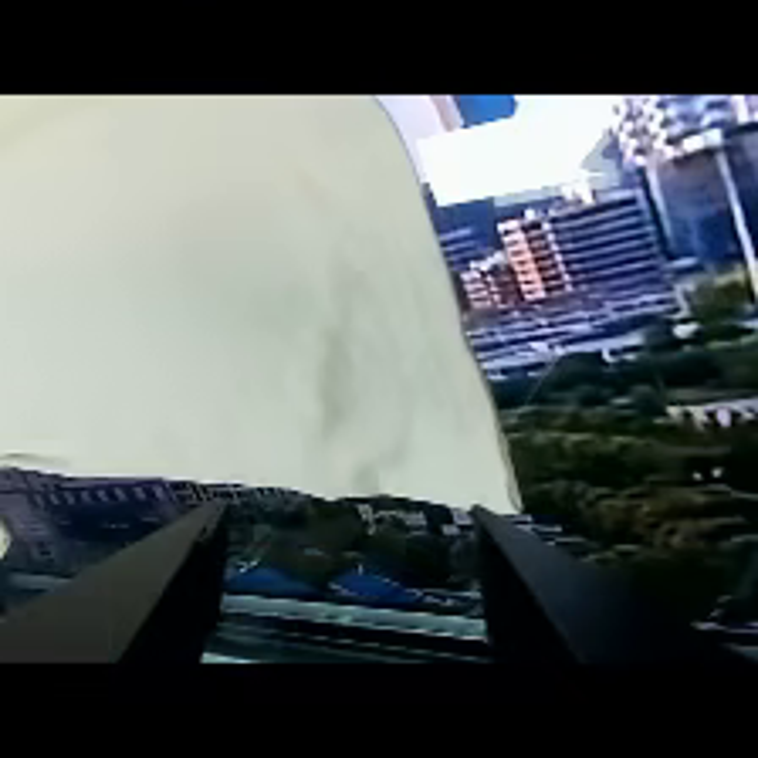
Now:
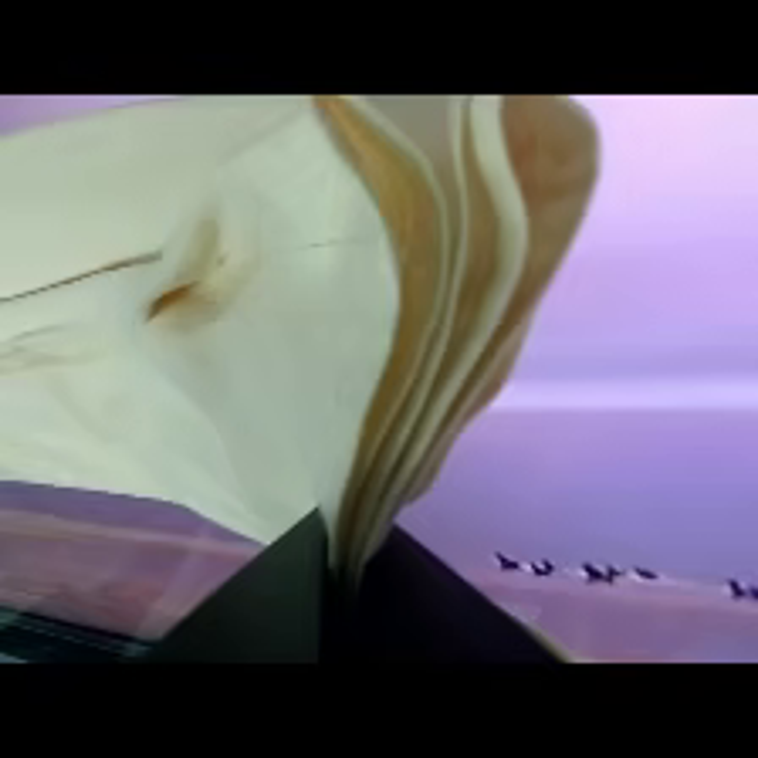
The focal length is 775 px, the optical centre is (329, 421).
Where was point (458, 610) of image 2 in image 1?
on the gripper
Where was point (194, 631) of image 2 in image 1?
on the gripper
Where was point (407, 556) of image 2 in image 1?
on the gripper
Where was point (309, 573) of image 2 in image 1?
on the gripper
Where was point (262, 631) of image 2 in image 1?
on the gripper
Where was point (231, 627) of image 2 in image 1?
on the gripper
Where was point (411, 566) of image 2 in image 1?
on the gripper
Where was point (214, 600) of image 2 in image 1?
on the gripper
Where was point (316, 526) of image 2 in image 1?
on the gripper
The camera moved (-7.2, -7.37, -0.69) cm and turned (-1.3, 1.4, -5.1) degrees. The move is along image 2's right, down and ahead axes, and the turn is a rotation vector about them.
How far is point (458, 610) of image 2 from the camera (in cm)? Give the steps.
Match in image 1: it moves with the camera, so can't triangulate
Depth ≈ 11.3 cm
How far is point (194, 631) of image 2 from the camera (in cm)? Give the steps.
Match in image 1: it moves with the camera, so can't triangulate
Depth ≈ 10.6 cm
